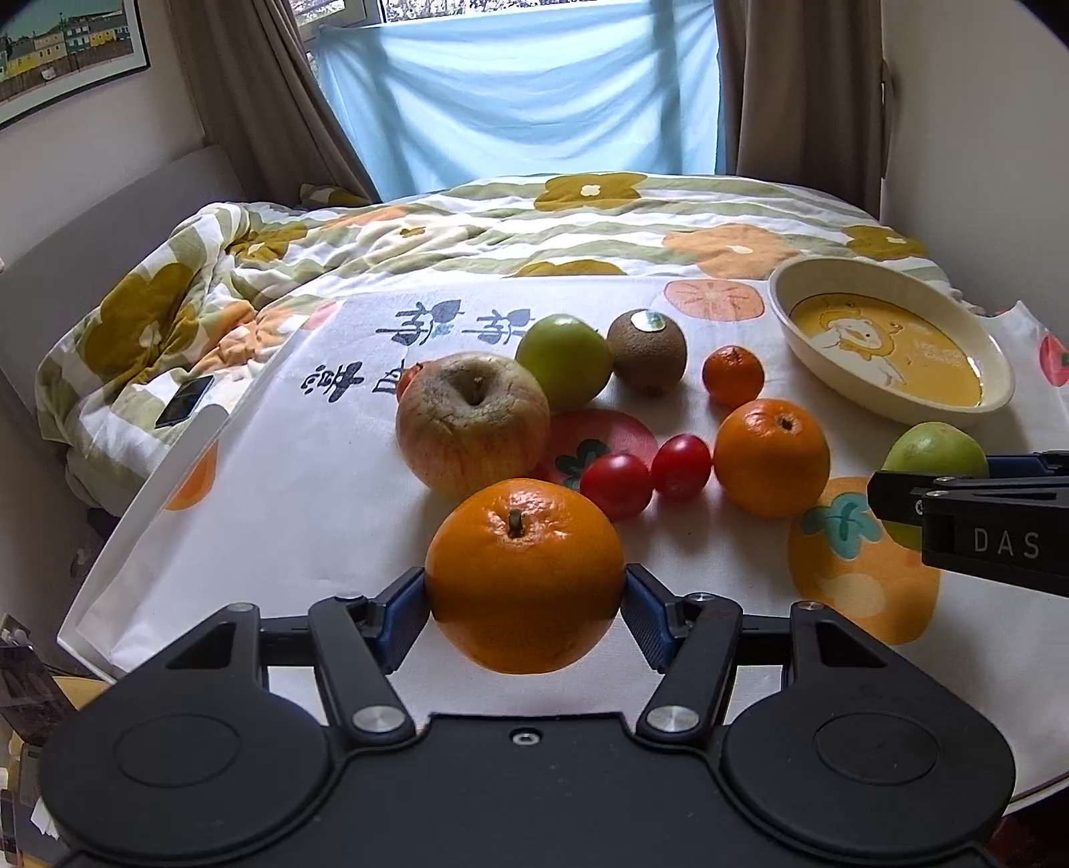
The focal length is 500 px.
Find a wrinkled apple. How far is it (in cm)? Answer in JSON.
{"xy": [473, 417], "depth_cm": 20.9}
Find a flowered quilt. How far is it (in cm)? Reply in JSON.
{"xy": [239, 276], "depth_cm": 93.4}
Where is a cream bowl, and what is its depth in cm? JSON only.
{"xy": [803, 278], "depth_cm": 32.8}
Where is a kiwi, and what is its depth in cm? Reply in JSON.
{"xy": [647, 344], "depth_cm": 26.9}
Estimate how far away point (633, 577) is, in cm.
12.8
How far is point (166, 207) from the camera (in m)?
1.021
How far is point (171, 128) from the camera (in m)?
1.041
